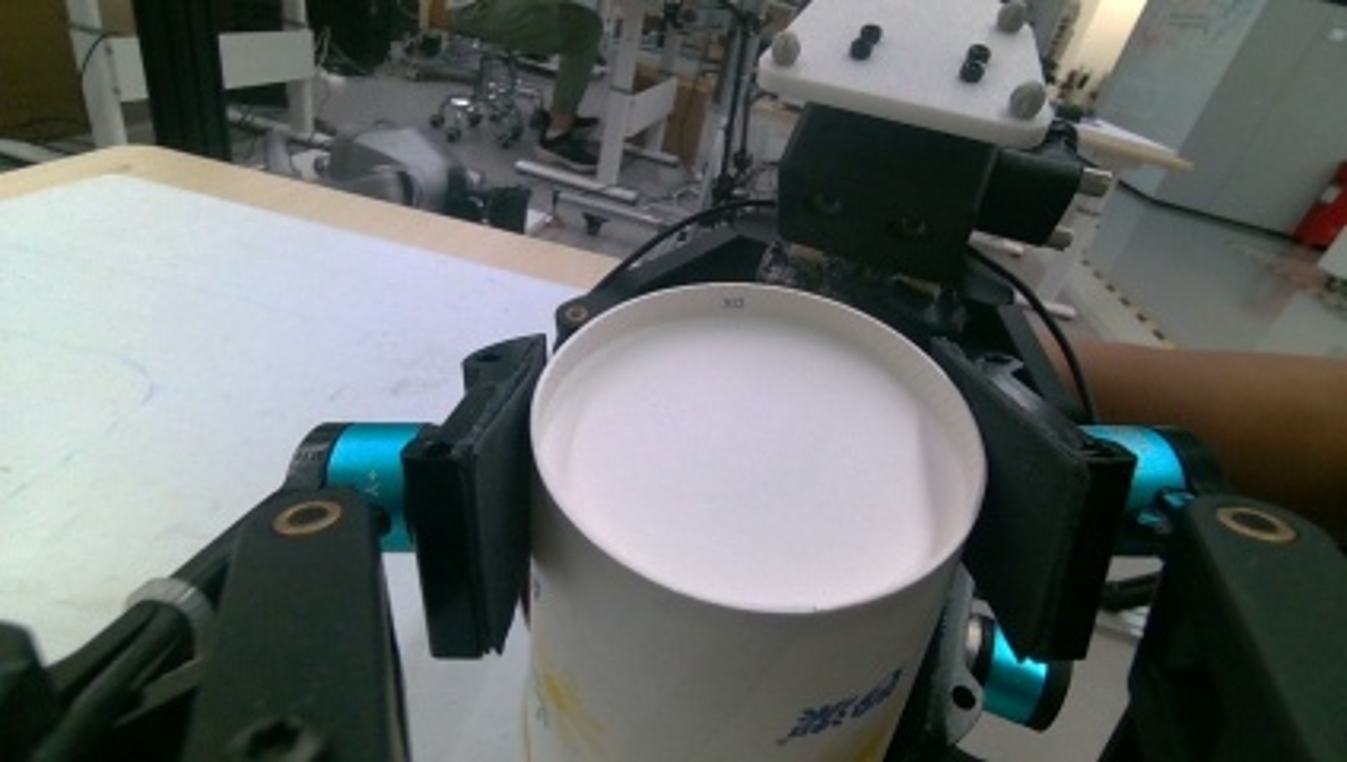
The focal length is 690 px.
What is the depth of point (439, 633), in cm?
7.8
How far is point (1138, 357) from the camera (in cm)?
26.2
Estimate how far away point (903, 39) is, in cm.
13.3
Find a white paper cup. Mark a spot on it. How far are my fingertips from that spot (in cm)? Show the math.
Where the fingertips would meet: pixel (732, 425), depth ≈ 11.4 cm
White paper cup: pixel (760, 446), depth ≈ 8.2 cm
Forward = object depth - fingertip depth = 8.2 - 11.4 = -3.2 cm
Right of the fingertips ≈ 0.1 cm
Down from the fingertips ≈ 0.0 cm
Straight-line distance = sqrt(forward^2 + right^2 + down^2) = sqrt((-3.2)^2 + 0.1^2 + 0.0^2) = 3.2 cm
